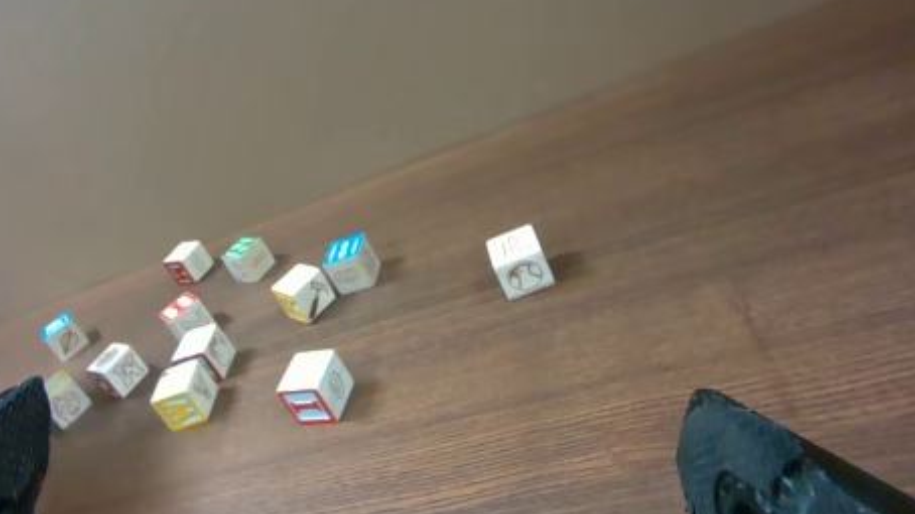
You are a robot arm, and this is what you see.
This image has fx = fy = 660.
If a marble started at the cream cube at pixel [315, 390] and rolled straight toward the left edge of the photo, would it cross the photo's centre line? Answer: no
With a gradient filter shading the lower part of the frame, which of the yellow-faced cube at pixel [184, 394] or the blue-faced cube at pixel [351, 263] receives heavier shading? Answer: the yellow-faced cube
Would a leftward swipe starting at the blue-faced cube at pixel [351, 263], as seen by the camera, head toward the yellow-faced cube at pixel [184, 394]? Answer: yes
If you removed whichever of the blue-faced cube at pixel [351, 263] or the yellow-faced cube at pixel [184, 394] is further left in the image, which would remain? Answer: the blue-faced cube
